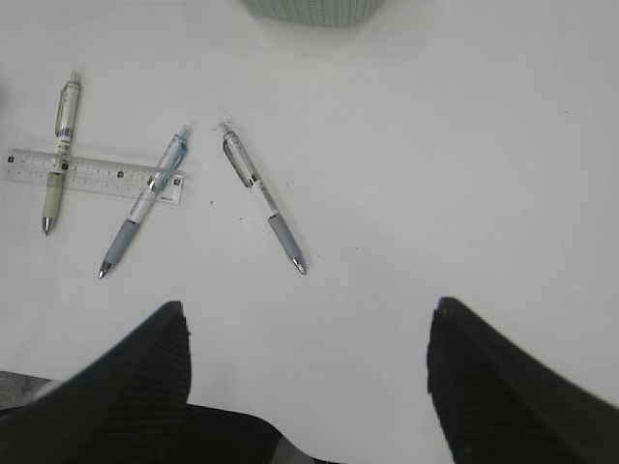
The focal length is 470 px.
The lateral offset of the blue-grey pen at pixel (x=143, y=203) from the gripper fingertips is 0.135 metres left.
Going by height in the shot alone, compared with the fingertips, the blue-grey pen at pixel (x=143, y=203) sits higher.
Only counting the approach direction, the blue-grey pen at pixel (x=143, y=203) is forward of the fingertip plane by 0.281 metres.
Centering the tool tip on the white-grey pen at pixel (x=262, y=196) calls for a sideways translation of 0.033 metres left.
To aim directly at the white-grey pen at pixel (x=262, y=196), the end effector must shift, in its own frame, down.
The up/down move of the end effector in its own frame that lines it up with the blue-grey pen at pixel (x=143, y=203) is 0.088 metres down.
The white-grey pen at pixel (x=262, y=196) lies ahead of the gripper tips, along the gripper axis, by 0.273 metres.
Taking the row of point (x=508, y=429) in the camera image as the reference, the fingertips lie above it.
